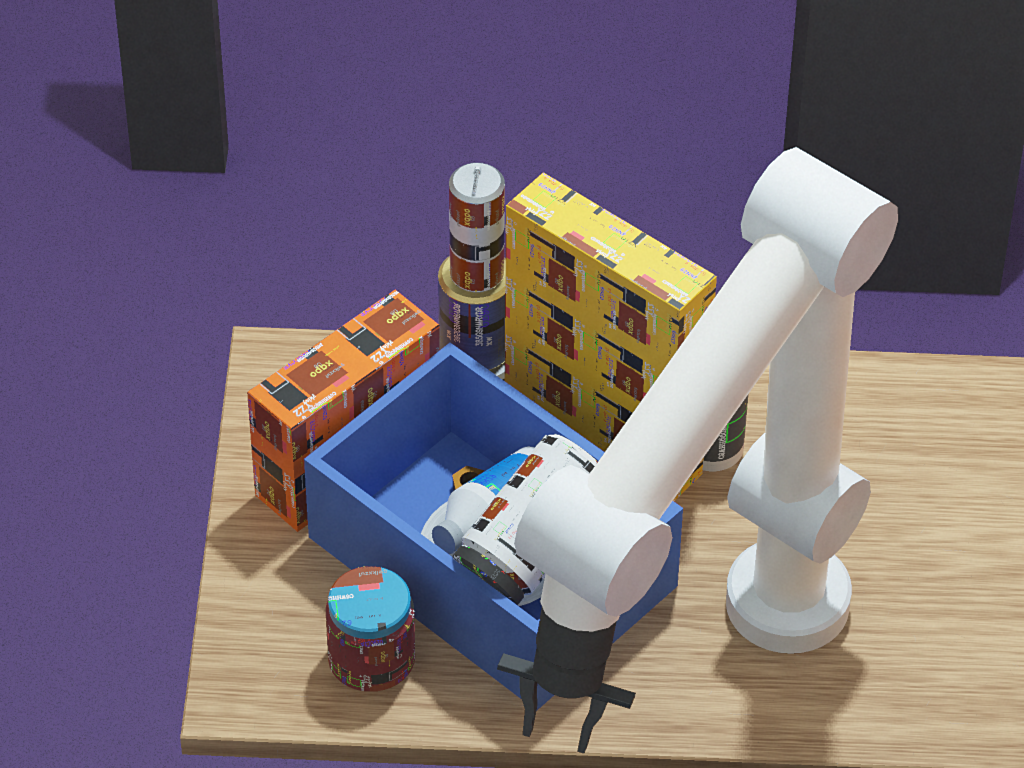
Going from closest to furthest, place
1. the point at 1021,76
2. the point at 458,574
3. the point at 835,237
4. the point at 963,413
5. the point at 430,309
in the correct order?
the point at 835,237 < the point at 458,574 < the point at 963,413 < the point at 1021,76 < the point at 430,309

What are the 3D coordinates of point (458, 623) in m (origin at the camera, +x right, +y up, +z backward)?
(-0.050, -0.224, -3.401)

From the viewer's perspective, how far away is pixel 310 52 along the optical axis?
203.43 inches

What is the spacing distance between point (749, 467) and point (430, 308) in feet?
5.18

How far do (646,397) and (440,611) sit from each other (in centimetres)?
46.5

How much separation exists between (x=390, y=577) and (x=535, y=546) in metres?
0.38

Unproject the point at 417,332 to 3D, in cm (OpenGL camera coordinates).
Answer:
(-9.1, 4.9, -348.4)

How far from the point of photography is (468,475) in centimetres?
355.5

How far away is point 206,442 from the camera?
185.08 inches

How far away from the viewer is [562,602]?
9.973ft

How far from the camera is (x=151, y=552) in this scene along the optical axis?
4584 mm

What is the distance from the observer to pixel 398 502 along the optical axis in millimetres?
3547

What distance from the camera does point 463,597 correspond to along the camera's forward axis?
3.36 meters

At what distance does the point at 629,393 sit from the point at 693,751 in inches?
13.84

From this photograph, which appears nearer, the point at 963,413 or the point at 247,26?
the point at 963,413

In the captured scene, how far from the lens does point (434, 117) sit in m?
5.08

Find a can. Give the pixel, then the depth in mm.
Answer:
(476, 228), 3460 mm

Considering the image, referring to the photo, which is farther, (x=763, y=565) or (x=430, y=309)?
(x=430, y=309)

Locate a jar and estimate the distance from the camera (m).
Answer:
(370,629), 3.330 m
